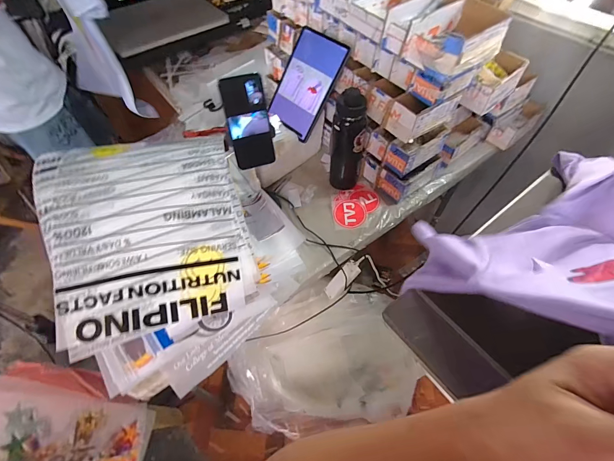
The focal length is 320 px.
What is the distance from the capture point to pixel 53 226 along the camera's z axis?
1.658 feet

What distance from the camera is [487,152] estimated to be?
96.9cm

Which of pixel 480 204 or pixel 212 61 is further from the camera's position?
pixel 212 61

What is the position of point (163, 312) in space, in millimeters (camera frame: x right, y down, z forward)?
(-219, 125, 487)

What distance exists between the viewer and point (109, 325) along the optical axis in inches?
18.51

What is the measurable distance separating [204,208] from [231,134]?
0.145m

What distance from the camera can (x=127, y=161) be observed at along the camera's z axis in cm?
56.9

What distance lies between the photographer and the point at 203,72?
1282mm

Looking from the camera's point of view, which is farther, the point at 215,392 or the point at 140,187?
the point at 215,392

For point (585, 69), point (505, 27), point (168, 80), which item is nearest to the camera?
point (505, 27)

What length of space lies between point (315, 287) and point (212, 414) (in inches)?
25.86

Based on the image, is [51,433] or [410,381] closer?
[51,433]

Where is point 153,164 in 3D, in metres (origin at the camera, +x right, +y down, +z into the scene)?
(-0.271, -0.116, 0.559)

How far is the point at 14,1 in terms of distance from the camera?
1.744 metres

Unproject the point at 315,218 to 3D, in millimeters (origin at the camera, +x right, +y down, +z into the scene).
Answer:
(23, -30, 833)

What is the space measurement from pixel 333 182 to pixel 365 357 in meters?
0.642

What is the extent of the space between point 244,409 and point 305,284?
826 millimetres

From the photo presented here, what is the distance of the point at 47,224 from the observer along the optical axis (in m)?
0.506

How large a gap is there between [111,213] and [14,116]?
98.4cm

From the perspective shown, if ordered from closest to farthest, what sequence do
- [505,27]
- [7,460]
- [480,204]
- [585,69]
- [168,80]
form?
[505,27], [7,460], [585,69], [480,204], [168,80]

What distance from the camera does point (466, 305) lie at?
557 millimetres

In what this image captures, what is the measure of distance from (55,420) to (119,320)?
56.0 cm

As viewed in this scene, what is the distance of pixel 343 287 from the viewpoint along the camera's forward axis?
2.794 feet
